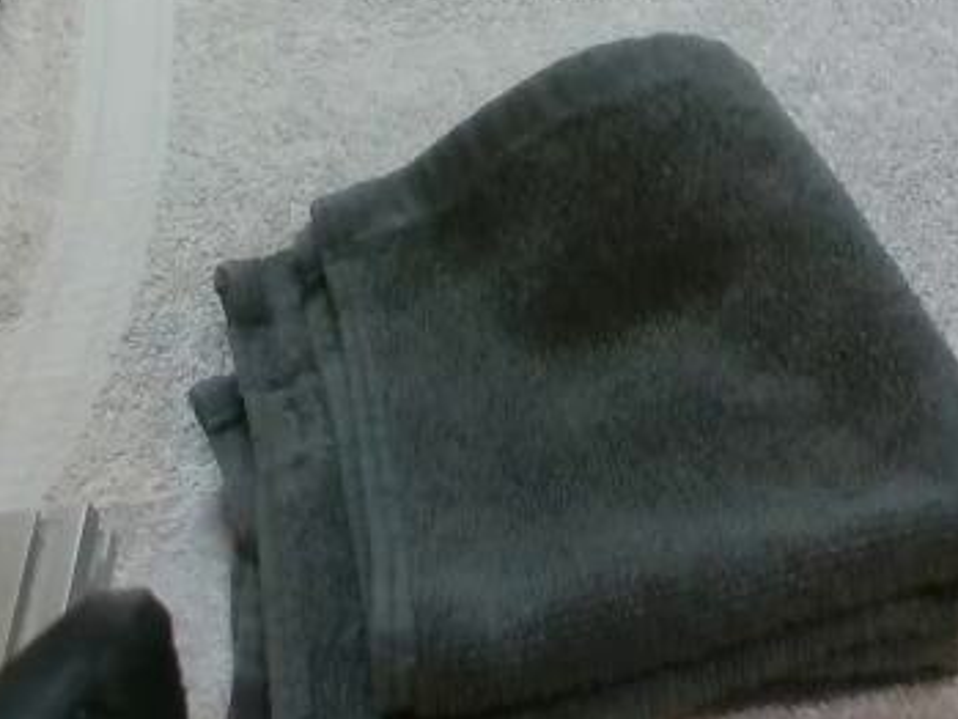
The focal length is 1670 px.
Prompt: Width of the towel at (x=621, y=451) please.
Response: Best guess: 15.8 centimetres.

